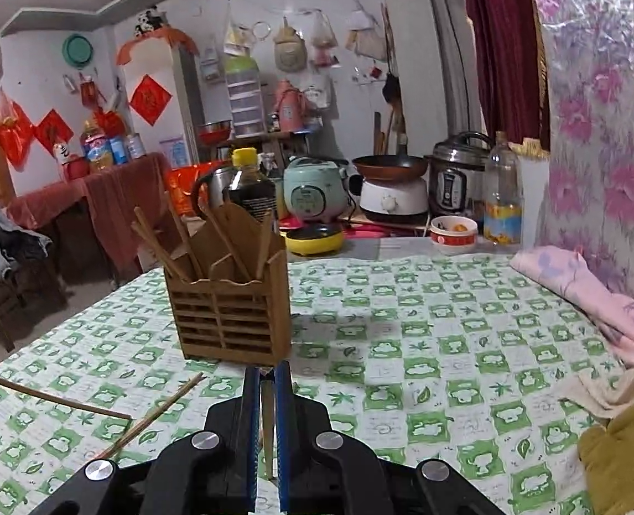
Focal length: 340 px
Query: For this image, is the camera closer to point column 178, row 62 or not, when compared with point column 552, row 224? Write 1 for yes and 0 for no.
Result: 0
Query: I'm trying to tell which is farther from the camera, point column 384, row 148 or point column 87, row 134.
Result: My answer is point column 384, row 148.
Query: Please report the distance between the lens and point column 32, row 170. (in m) Round it.
Result: Its depth is about 1.9 m.
Query: From this vantage point, how far off is point column 219, row 136, in m? Round it.
Result: About 2.2 m from the camera.
Query: How far off is point column 142, row 150 from whoever took this picture, in m? Round it.
Result: That's 2.0 m.
